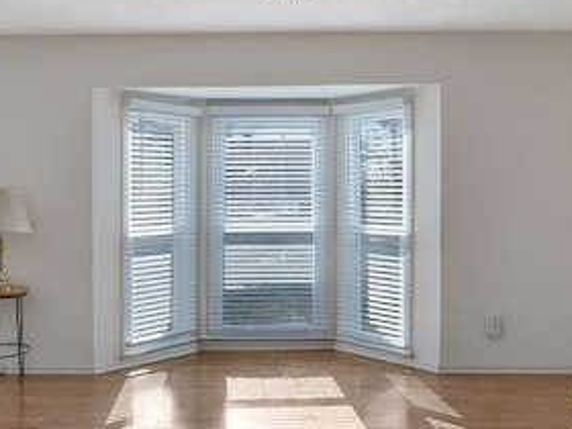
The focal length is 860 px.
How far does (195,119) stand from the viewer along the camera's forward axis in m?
6.75

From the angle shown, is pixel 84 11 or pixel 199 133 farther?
pixel 199 133

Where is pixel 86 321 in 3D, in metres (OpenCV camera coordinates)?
(-1.40, 0.75, 6.01)

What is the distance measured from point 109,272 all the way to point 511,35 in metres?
3.28

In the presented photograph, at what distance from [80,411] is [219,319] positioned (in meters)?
2.05

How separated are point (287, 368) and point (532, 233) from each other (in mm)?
1962

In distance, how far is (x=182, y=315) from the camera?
6.68 meters

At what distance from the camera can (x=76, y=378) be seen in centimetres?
584

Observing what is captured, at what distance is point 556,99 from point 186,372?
3.20 m

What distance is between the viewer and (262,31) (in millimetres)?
5896

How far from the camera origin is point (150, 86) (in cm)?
600

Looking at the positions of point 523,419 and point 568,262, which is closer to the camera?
point 523,419

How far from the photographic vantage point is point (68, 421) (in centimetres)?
469

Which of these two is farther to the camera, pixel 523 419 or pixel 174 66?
pixel 174 66

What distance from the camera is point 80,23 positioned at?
5.56 metres

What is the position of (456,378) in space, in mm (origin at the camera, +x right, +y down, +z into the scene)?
(1150, 1109, 5825)

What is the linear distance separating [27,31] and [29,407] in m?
2.52

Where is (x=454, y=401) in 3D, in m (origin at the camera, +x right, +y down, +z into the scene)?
(1.01, 1.12, 5.17)

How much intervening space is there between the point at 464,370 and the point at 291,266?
1608 mm

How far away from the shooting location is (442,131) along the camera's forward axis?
5.98 meters

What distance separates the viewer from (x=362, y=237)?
6609 mm
